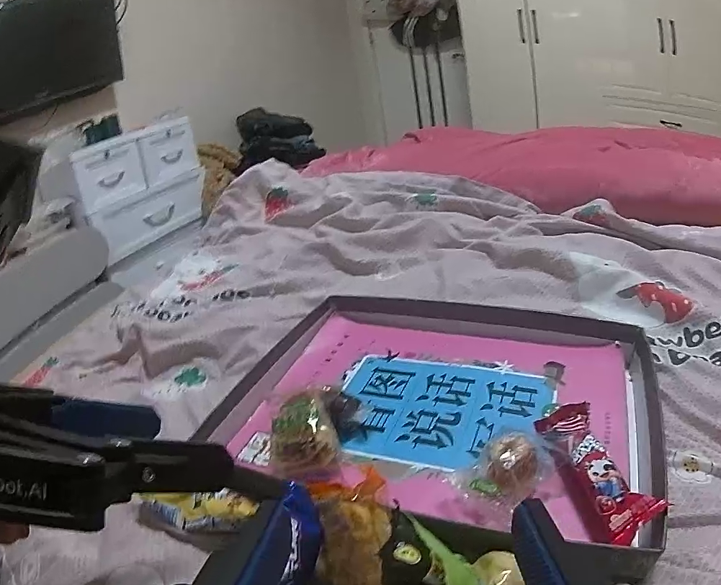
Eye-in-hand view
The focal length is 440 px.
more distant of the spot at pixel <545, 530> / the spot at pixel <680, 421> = spot at pixel <680, 421>
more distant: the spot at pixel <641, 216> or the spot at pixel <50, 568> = spot at pixel <641, 216>
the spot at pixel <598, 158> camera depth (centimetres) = 72.4
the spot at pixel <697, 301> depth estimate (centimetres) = 36.9
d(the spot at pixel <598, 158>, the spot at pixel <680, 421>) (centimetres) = 62.5
